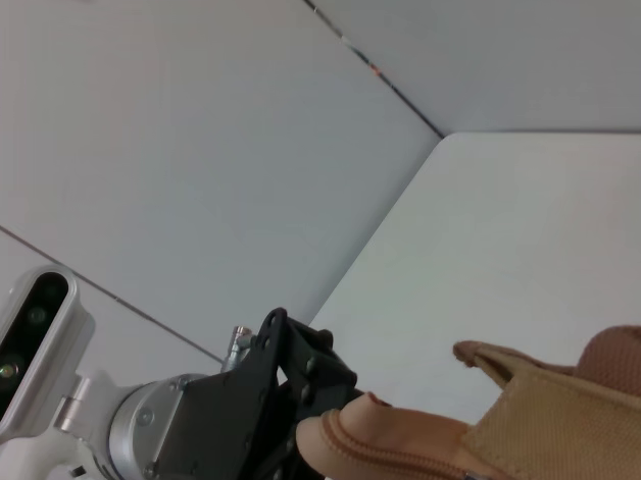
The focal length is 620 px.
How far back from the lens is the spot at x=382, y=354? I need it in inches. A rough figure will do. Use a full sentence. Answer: The spot at x=382, y=354 has a depth from the camera of 25 inches.
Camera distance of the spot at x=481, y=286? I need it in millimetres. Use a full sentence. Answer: In this image, the depth of the spot at x=481, y=286 is roughly 569 millimetres.
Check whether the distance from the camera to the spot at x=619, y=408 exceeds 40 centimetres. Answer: No
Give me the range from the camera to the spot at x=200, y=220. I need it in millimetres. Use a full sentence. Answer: In camera coordinates, the spot at x=200, y=220 has a depth of 715 millimetres.
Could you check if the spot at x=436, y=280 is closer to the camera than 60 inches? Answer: Yes
